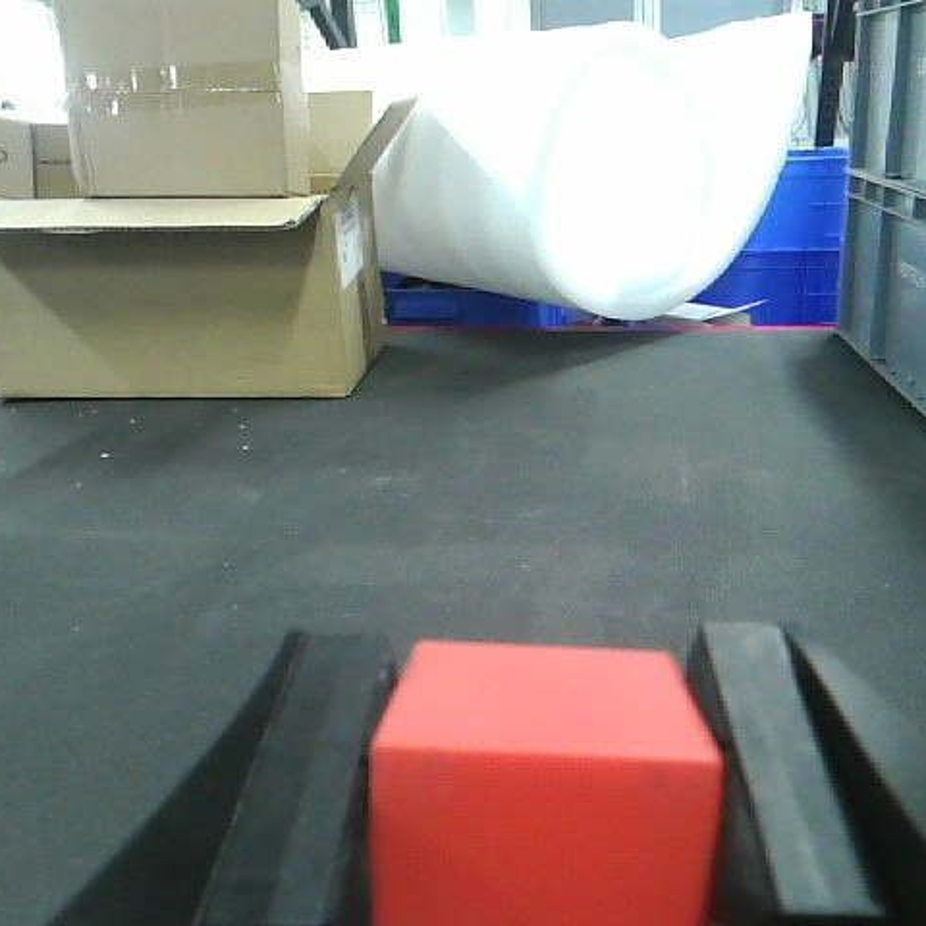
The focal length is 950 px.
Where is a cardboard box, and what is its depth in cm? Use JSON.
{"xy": [186, 87], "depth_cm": 102.8}
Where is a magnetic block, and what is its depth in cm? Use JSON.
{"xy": [550, 776], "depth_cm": 8.8}
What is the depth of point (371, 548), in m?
0.774
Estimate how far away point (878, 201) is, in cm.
111.7
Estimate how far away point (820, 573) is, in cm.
70.5
